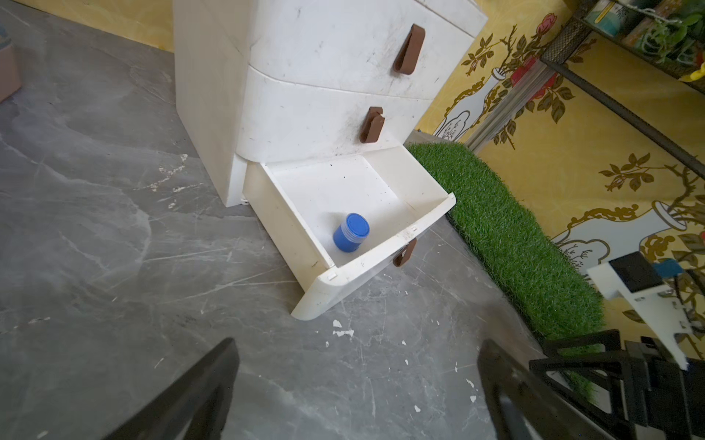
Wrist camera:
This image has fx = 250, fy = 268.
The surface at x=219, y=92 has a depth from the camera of 210 mm.
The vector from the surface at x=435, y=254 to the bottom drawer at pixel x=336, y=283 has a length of 252 mm.
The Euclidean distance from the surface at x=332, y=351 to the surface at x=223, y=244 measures 146 mm.
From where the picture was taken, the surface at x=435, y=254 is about 394 mm away.
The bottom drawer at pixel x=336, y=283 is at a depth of 187 mm.
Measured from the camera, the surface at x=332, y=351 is 235 mm away.
